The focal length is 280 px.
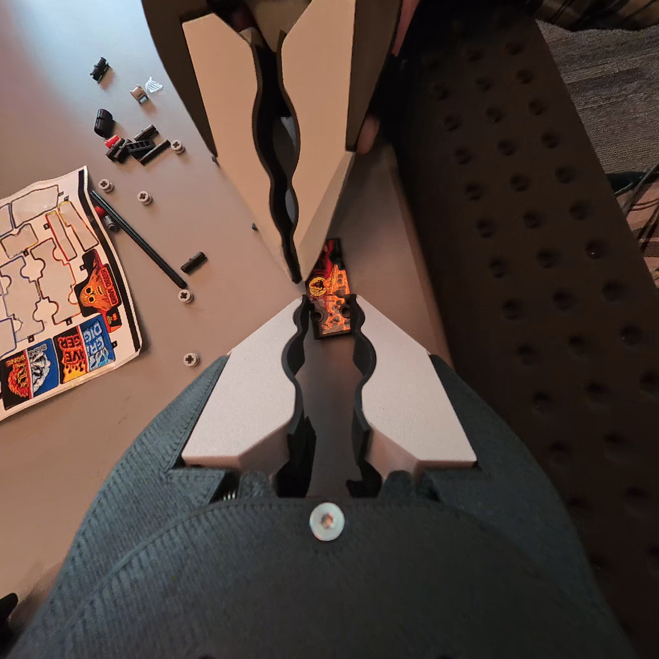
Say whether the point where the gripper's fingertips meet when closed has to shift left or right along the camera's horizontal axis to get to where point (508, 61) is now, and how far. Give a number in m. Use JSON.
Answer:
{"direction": "right", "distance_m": 0.101}

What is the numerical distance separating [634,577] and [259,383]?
165 mm

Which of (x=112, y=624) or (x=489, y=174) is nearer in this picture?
(x=112, y=624)

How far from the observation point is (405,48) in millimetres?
164

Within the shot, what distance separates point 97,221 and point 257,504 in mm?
208

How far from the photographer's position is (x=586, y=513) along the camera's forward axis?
114 mm

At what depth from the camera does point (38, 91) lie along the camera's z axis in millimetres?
205

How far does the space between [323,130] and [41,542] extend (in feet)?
0.805

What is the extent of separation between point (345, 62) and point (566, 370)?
0.499 feet

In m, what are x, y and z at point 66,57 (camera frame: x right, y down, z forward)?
(-0.199, -0.206, 0.209)

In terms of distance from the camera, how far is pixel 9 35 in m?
0.218

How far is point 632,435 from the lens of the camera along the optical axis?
0.386 feet

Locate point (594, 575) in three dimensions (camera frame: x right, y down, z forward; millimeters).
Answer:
(106, 98, 110)

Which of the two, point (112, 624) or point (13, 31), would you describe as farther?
point (13, 31)

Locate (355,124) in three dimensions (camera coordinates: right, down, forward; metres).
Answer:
(0.010, -0.076, 0.102)

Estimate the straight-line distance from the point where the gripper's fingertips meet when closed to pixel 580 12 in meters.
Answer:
0.239

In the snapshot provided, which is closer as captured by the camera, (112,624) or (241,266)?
(112,624)

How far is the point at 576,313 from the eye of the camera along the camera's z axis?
0.129 meters

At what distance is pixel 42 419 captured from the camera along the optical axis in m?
0.159

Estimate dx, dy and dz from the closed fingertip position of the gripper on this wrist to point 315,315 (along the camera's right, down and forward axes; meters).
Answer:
(-0.008, 0.008, 0.002)

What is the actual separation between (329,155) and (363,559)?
124 millimetres

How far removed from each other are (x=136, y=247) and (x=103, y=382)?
0.085 metres

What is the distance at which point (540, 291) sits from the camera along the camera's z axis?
0.433 feet

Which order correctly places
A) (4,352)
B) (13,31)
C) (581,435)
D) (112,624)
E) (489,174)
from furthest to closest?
1. (13,31)
2. (4,352)
3. (489,174)
4. (581,435)
5. (112,624)

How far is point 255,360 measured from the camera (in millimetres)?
92

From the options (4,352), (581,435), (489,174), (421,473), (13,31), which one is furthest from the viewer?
(13,31)

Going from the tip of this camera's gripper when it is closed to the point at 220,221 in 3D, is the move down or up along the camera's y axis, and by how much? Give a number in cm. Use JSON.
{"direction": "up", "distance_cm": 5.3}
